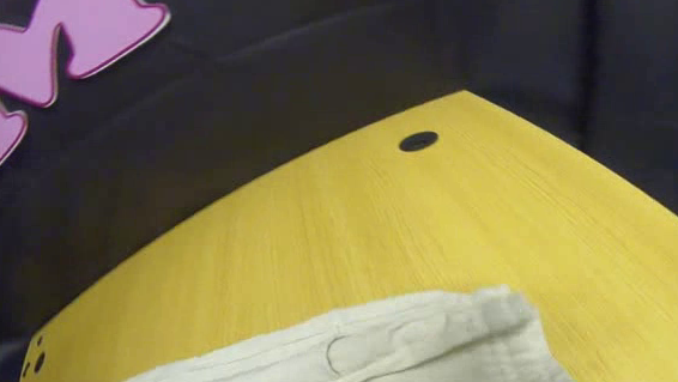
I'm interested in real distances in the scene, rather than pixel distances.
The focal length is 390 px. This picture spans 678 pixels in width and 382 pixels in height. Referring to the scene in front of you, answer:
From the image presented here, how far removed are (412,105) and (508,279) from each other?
15.85 inches

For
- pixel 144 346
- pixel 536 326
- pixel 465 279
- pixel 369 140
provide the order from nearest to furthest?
1. pixel 536 326
2. pixel 465 279
3. pixel 144 346
4. pixel 369 140

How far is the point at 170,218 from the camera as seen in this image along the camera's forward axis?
2.035 ft

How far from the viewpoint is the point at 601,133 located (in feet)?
1.822

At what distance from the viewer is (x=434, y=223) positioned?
367mm

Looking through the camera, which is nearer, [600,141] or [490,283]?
[490,283]

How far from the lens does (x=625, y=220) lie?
10.33 inches

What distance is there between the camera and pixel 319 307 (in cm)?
33.8

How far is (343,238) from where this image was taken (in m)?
0.411

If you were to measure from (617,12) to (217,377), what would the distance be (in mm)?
759

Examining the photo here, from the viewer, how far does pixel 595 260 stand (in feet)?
0.799

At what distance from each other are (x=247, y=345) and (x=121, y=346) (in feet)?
0.916

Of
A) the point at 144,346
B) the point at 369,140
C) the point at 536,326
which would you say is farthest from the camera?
the point at 369,140

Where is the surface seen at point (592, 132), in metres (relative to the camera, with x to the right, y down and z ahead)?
(0.432, -0.146, 0.576)

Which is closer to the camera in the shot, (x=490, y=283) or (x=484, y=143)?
(x=490, y=283)

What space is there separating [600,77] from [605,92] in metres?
0.032

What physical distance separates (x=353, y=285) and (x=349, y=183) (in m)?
0.200

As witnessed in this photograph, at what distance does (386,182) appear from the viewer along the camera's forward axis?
0.473 m

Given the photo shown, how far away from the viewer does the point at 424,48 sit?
520 millimetres

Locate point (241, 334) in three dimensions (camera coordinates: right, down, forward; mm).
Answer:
(-105, 154, 355)

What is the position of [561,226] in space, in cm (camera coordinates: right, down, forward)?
(18.9, 2.8, 29.0)

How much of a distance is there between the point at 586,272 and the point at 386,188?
26.5 centimetres

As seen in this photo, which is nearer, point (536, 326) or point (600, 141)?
point (536, 326)
